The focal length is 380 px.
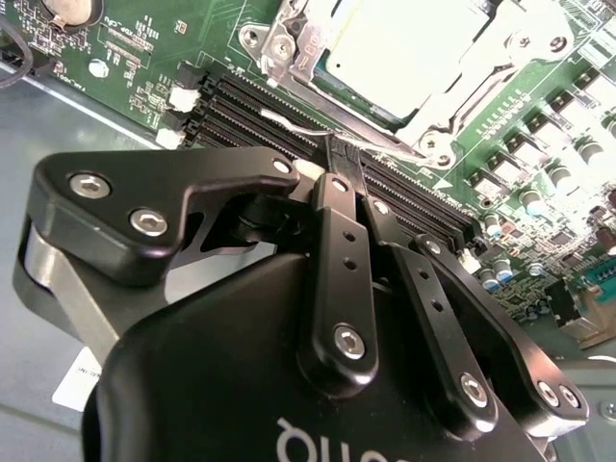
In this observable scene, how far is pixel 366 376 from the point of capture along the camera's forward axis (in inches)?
2.58

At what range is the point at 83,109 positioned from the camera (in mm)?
169

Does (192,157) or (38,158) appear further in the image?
(38,158)

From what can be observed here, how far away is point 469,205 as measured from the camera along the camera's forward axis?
0.598 ft

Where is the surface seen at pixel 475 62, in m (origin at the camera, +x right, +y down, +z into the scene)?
(0.061, -0.060, 0.135)

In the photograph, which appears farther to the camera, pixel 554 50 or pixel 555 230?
pixel 555 230

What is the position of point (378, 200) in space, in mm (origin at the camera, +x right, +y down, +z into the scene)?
(26, -10, 139)

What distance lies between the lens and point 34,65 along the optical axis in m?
0.157

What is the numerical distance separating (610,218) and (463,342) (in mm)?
143

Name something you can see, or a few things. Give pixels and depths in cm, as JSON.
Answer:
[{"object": "thin metal lever rod", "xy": [290, 126], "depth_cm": 16.5}, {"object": "cpu", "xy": [404, 49], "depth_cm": 13.5}]

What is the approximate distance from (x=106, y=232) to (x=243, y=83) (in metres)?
0.107

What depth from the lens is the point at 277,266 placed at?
8.8cm

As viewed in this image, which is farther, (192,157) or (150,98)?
(150,98)

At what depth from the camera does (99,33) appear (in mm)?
154

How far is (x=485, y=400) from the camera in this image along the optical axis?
0.240 feet

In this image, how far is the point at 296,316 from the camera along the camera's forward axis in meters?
0.077

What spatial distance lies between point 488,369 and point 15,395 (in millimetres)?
124
